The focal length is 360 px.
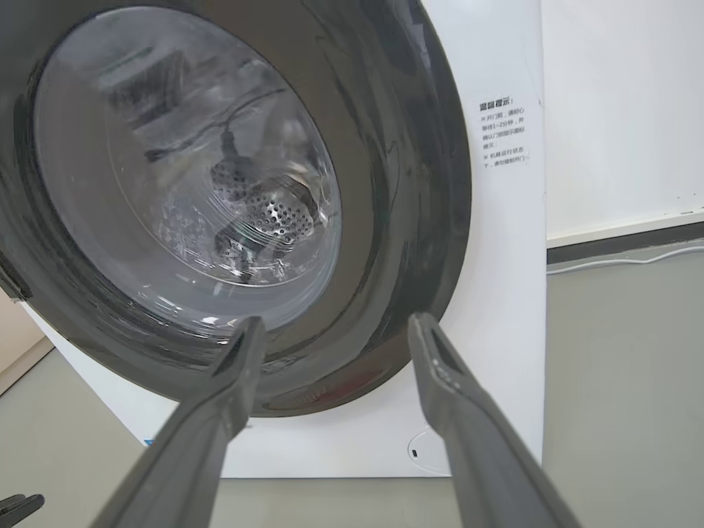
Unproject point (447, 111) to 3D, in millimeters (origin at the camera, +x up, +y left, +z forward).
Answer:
(87, -55, 206)

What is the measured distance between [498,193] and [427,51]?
0.10 metres

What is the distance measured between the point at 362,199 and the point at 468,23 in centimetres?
11.5

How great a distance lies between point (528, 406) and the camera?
336 mm

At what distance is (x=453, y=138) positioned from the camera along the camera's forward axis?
0.701 feet

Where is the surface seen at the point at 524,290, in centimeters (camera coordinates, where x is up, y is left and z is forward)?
(-2.0, -13.1, 27.7)

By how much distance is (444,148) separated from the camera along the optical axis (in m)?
0.22

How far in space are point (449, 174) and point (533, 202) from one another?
0.211 ft

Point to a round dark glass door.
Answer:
[185, 184]

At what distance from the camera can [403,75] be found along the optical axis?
0.20 meters

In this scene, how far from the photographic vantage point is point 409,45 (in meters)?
0.19

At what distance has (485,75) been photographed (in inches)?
8.21

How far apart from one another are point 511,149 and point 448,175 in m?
0.04

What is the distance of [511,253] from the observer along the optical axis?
10.37 inches

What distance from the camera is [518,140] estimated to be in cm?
22.5
